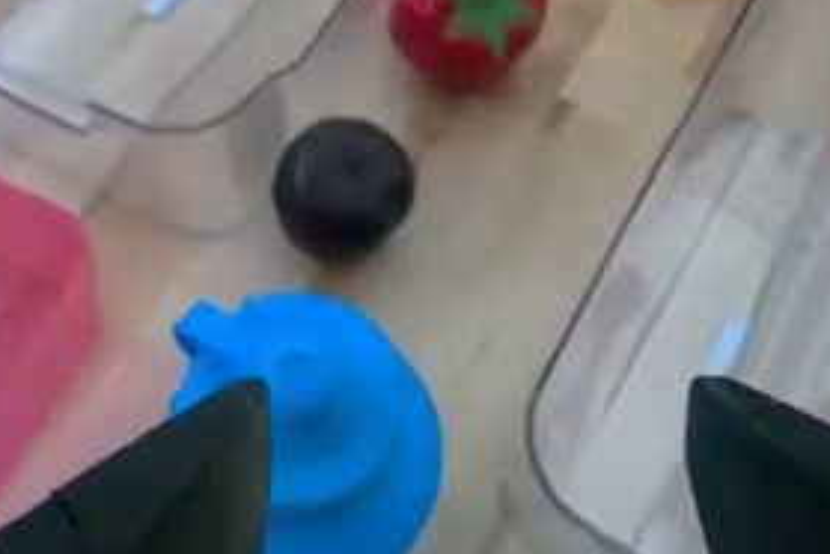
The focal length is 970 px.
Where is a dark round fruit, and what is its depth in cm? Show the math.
Pixel: (346, 174)
Opposite edges: (290, 239), (391, 138)
Size in pixels = sqrt((391 - 290)^2 + (239 - 138)^2) = 143 px
Physical size: about 5.5 cm
Distance from the camera = focal length * physical size / size in pixels = 970 * 5.5 / 143 = 37.3 cm
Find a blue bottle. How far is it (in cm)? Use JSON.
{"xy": [352, 409], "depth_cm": 19.6}
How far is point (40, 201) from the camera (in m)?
0.34
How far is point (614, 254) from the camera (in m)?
0.41
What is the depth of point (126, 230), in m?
0.41
